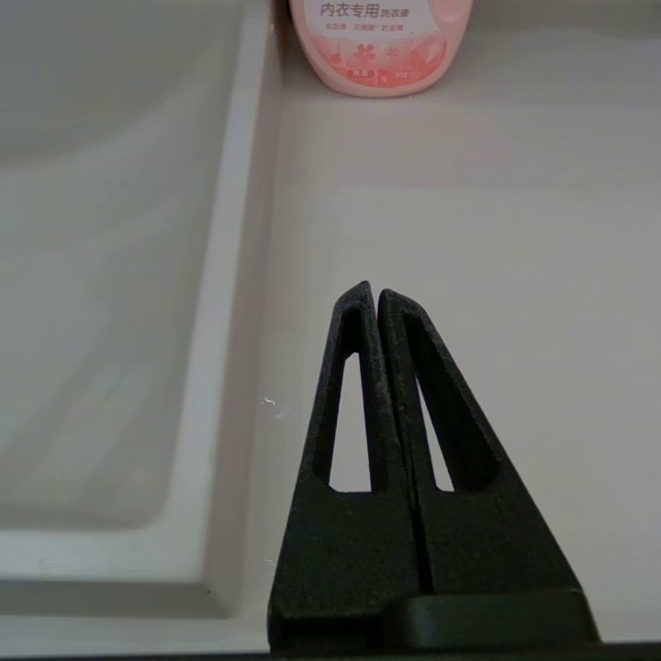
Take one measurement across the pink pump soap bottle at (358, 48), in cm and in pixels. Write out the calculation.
Physical size ~ 9.4 cm
Edges: (304, 48), (457, 48)
Apparent size = 457 - 304 = 153 px
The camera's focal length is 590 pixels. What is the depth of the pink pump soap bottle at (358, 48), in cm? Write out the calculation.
Depth = focal length * physical size / apparent size = 590 * 9.4 / 153 = 36.2 cm
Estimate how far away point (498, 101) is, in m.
0.384
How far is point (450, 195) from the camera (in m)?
0.344
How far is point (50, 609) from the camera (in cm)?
22.7
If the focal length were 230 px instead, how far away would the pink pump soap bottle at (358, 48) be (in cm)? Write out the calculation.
Depth = focal length * physical size / apparent size = 230 * 9.4 / 153 = 14.1 cm
